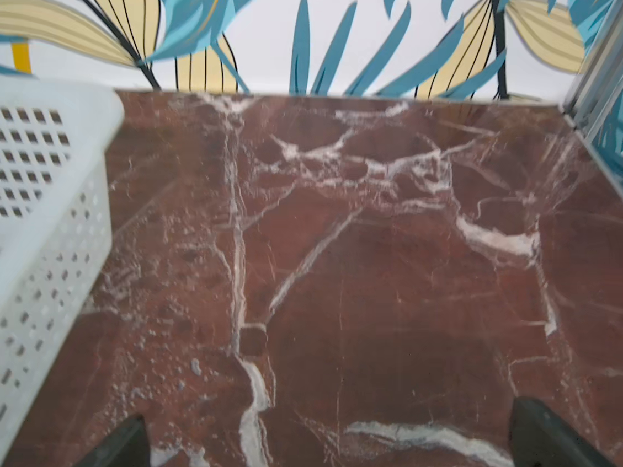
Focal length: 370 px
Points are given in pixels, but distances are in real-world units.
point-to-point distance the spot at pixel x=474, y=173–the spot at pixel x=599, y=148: 229 mm.
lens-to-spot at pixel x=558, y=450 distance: 78 mm.
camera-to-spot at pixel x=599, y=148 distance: 437 mm.
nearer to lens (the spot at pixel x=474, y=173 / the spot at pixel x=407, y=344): The spot at pixel x=407, y=344.
